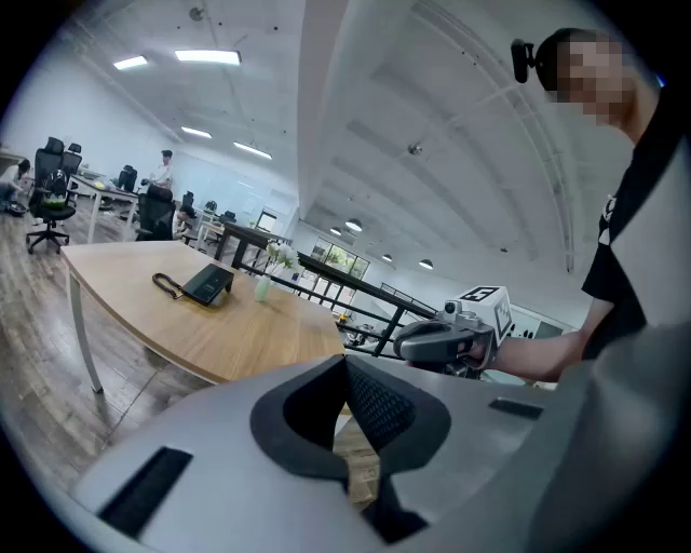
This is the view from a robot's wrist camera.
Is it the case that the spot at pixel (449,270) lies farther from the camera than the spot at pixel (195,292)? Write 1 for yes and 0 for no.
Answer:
1
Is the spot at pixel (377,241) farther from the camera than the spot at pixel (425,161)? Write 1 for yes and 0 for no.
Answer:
1
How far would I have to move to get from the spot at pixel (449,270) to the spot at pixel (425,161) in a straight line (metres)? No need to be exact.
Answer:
3.8 m
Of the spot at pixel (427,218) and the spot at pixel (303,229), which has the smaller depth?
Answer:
the spot at pixel (427,218)
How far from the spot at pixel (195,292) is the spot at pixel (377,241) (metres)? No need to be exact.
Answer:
6.2 m
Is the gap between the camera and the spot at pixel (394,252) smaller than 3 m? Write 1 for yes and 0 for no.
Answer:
0
